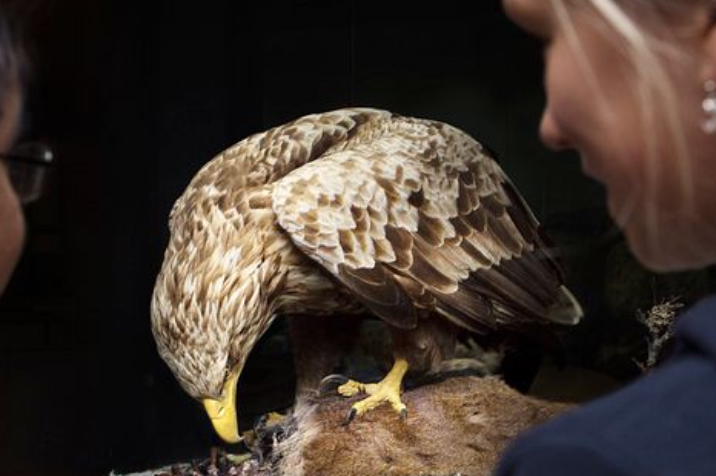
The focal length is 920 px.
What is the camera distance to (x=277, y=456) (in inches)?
77.1

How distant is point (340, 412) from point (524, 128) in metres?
0.72

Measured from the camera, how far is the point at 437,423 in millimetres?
2007

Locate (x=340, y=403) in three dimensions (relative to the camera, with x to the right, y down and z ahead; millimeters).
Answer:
(-39, 363, 2019)

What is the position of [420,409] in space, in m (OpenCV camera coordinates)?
(0.14, 0.38, 2.01)

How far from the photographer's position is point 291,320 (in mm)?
2006

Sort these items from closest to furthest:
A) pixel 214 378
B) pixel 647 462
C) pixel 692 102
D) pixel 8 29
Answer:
pixel 647 462
pixel 692 102
pixel 8 29
pixel 214 378

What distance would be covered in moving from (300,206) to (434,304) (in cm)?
36

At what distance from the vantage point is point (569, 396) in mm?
1967

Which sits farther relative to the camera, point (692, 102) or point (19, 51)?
point (19, 51)

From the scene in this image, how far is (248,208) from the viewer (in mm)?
1911

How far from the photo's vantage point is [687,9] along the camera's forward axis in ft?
1.67

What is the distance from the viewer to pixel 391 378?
202 cm

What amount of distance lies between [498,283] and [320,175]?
0.47 m

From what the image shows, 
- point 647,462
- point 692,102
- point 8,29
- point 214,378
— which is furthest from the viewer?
point 214,378

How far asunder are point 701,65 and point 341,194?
1.43m

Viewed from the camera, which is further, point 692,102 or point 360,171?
point 360,171

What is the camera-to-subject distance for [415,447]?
1995 millimetres

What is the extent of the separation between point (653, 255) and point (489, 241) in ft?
4.59

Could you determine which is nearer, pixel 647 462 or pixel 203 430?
pixel 647 462

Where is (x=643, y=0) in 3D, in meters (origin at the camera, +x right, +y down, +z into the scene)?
(0.16, -0.13, 0.52)

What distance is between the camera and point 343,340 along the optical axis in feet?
6.70

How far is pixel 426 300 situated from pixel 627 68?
1431 mm
